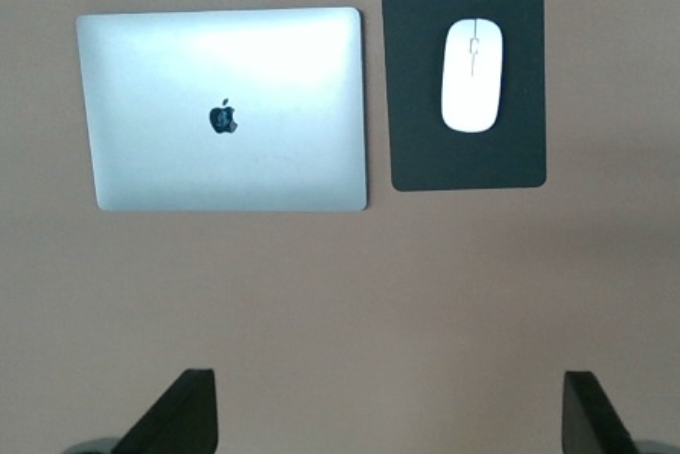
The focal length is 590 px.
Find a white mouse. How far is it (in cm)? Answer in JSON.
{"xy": [473, 41], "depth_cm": 59.2}
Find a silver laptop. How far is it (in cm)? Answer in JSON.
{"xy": [219, 110], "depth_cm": 62.7}
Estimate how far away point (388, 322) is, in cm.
66.6
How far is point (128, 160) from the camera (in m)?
0.65
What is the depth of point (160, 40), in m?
0.62
